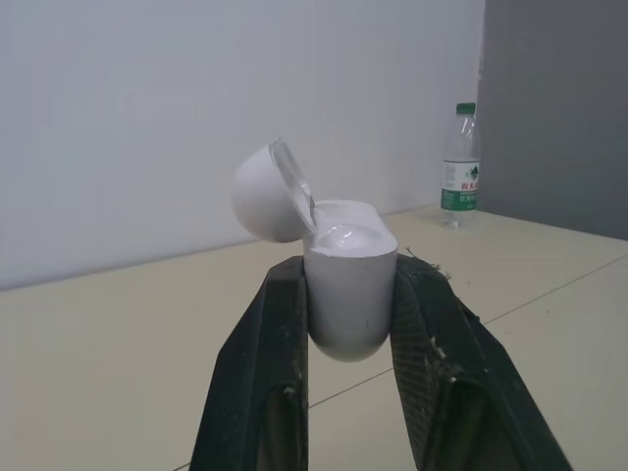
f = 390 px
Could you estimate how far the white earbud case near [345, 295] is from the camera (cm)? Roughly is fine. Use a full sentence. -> Seen from the camera, the white earbud case near [345, 295] lies at a depth of 8 cm.
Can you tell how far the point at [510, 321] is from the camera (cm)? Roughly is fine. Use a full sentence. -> The depth of the point at [510, 321] is 41 cm.
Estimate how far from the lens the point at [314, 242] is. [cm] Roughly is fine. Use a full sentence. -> The z-distance from the camera to the point at [314, 242] is 8 cm.
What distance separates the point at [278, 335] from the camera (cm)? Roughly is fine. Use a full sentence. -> From the lens, the point at [278, 335] is about 7 cm away.
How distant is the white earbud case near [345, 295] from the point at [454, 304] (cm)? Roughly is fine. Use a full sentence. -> The distance separating the point at [454, 304] and the white earbud case near [345, 295] is roughly 2 cm.
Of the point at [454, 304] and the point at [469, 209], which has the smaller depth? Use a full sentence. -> Measured from the camera, the closer of the point at [454, 304] and the point at [469, 209] is the point at [454, 304].
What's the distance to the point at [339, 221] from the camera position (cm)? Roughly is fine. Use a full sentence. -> Relative to the camera, the point at [339, 221] sits at a depth of 9 cm.
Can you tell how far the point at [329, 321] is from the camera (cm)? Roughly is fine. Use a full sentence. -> In this image, the depth of the point at [329, 321] is roughly 8 cm.
